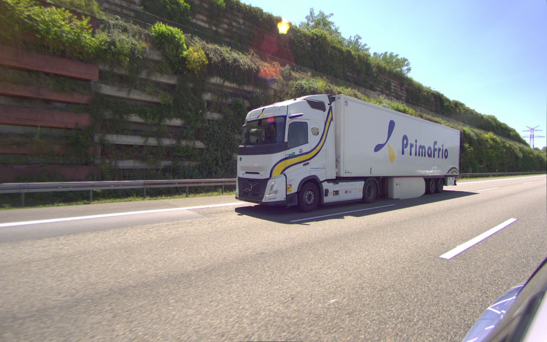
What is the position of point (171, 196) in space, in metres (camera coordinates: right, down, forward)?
(-4.30, 1.21, 12.30)

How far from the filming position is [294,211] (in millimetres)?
9209

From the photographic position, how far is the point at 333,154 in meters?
10.1

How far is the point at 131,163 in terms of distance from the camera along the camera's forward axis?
1478 cm

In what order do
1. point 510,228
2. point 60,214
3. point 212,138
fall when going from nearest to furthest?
point 510,228
point 60,214
point 212,138

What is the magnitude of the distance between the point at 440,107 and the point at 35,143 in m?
66.5

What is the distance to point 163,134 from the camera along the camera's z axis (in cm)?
1605

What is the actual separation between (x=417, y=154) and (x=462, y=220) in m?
7.29

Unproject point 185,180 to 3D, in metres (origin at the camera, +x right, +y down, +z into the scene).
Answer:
(-3.98, 0.56, 13.26)

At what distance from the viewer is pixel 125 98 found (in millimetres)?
15841

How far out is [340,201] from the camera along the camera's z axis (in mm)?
10371

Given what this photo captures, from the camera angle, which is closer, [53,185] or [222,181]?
[53,185]

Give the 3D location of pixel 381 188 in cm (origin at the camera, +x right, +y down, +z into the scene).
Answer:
(491, 88, 1239)

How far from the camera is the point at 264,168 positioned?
9.41 meters

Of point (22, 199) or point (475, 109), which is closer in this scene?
point (22, 199)

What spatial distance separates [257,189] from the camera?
385 inches

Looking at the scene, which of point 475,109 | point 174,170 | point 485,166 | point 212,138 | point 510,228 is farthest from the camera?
point 475,109

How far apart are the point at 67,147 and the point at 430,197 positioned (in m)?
17.4

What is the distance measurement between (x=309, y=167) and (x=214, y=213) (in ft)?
11.0

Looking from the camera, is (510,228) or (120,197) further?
(120,197)

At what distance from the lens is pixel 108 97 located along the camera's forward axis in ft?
49.4

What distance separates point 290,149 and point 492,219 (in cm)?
603

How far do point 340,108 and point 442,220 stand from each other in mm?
5008
